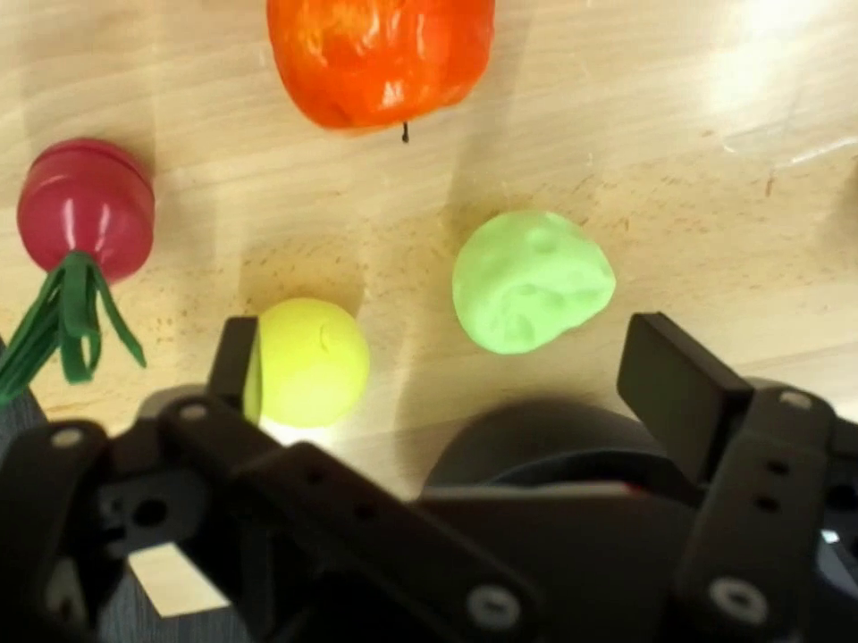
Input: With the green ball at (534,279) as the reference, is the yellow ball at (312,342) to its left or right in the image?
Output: left
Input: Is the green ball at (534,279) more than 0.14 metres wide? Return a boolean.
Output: false
